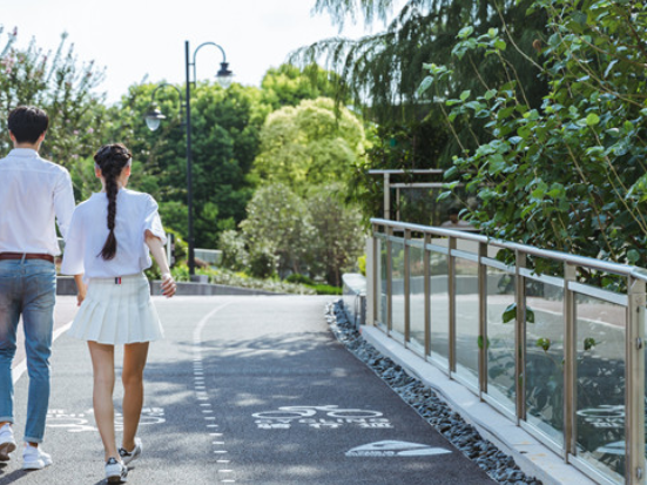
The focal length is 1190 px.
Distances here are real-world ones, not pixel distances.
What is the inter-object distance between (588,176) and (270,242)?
130 feet

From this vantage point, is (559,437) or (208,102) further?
(208,102)

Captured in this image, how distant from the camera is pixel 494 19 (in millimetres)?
12441

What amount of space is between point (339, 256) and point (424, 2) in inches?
1305

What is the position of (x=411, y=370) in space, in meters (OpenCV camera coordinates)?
(0.74, 1.07, 9.96)

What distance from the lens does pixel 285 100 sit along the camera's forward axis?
73297mm

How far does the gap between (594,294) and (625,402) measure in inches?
24.0

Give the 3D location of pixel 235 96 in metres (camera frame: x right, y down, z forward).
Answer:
(-5.10, -8.43, 68.97)

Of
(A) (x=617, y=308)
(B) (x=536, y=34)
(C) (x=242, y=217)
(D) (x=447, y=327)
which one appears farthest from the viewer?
(C) (x=242, y=217)

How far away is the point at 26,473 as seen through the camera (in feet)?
20.4

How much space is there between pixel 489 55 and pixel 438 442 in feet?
18.5

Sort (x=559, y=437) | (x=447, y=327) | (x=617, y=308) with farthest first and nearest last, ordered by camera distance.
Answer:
(x=447, y=327) → (x=559, y=437) → (x=617, y=308)

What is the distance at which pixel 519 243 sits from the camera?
23.0 ft

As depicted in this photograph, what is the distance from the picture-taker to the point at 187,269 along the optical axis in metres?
40.3

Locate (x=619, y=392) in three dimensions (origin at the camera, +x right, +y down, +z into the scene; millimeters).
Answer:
(1333, 677, 5338)

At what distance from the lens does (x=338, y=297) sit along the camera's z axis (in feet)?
72.4

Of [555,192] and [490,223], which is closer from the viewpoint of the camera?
[555,192]

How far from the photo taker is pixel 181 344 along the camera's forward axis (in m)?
12.8

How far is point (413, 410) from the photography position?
27.9 feet

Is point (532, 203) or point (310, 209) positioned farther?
point (310, 209)

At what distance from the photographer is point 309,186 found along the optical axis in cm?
6036

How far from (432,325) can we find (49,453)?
3.97 meters

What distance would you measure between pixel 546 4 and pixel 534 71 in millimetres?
5833
